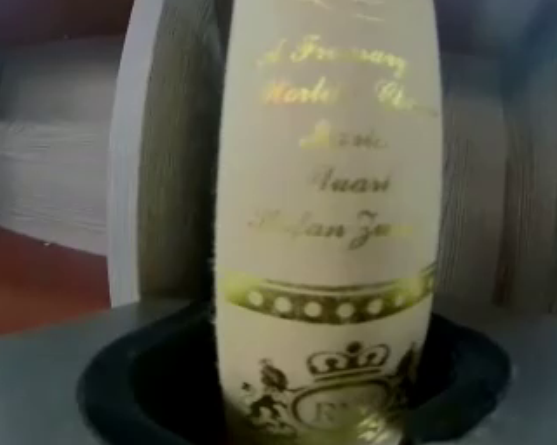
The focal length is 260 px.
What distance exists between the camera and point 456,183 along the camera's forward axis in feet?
0.643

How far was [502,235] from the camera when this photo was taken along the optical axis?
0.654 feet

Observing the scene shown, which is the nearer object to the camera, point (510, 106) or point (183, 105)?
point (183, 105)

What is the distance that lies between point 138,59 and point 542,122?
0.260 m

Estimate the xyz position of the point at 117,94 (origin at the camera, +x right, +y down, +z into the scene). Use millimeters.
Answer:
(-52, -37, 69)

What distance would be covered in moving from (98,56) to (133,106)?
0.687ft

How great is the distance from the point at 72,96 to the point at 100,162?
75 mm

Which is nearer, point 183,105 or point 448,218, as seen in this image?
point 183,105

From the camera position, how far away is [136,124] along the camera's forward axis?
71mm

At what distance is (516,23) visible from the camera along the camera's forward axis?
10.7 cm

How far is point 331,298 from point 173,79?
0.291ft

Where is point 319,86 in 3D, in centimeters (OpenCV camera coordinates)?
(0.8, -2.7, 4.6)

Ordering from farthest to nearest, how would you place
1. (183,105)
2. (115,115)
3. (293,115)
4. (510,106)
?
(510,106)
(183,105)
(115,115)
(293,115)

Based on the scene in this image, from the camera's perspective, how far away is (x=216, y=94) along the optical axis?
134 millimetres

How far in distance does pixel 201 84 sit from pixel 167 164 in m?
0.047

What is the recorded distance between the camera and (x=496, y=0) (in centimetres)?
9.2

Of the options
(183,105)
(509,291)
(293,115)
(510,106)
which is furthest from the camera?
(509,291)

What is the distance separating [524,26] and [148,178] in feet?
0.834

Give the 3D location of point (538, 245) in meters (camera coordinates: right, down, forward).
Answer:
(0.203, 0.033, 0.158)

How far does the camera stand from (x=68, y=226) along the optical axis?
227 millimetres

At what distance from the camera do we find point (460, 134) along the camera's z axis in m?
0.187

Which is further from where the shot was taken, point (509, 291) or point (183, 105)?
point (509, 291)

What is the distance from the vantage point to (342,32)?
0.142ft
